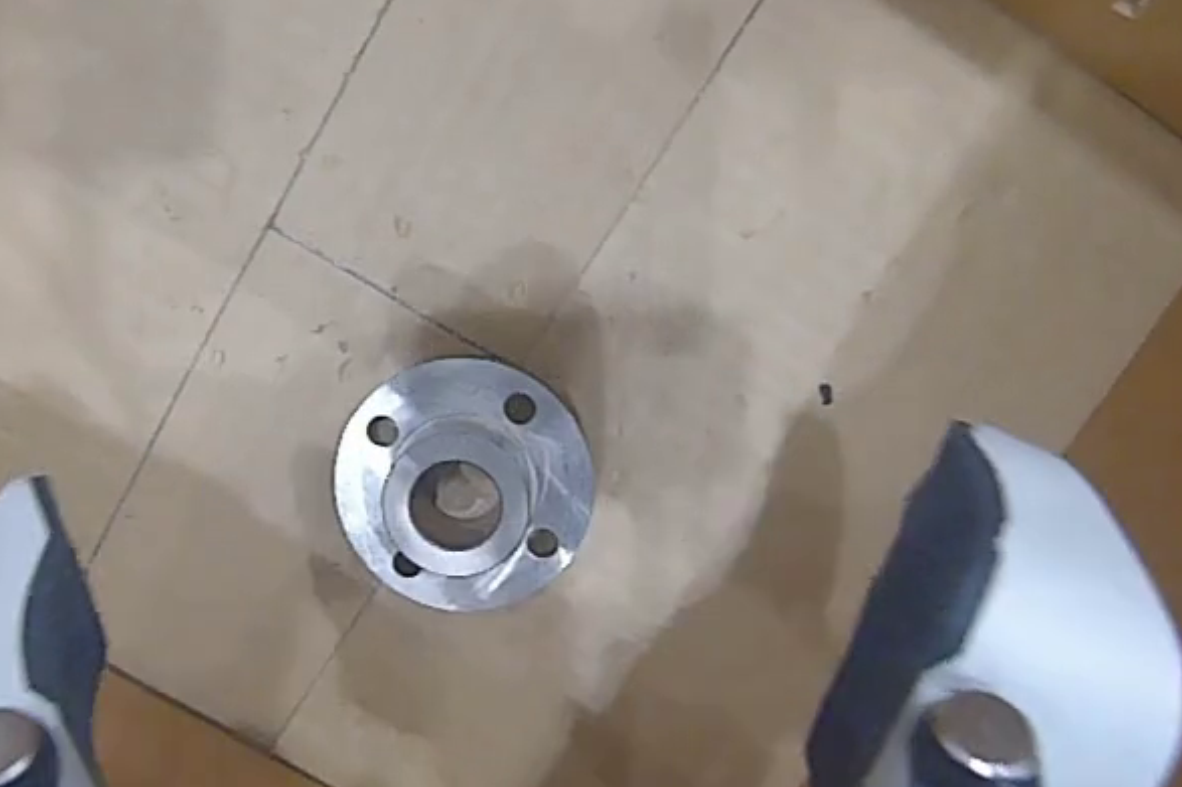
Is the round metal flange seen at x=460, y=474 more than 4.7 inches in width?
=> no
